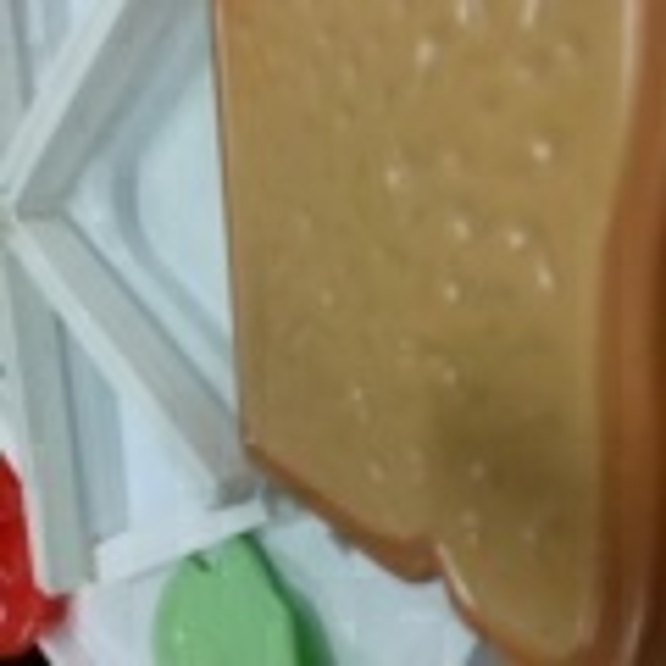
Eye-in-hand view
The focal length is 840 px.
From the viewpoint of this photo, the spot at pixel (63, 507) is 19.8 centimetres away.
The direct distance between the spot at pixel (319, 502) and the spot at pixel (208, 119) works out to 7.3 centimetres.
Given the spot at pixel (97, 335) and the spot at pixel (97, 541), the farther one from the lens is the spot at pixel (97, 541).
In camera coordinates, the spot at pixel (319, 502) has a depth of 11.7 centimetres.
